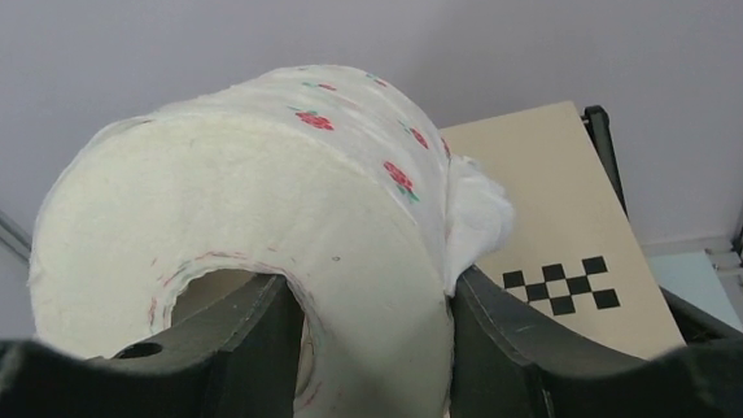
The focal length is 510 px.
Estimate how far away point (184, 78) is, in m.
0.645
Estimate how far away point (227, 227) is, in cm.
11.2
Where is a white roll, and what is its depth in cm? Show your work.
Pixel: (306, 174)
Opposite edges: (99, 135), (450, 367)
Size in the image = √((450 − 99)² + (367 − 135)²) = 421 px
Physical size ≈ 9.4 cm
Distance = focal length × physical size / size in the image = 510 × 9.4 / 421 = 11.4 cm
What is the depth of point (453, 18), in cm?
56.7
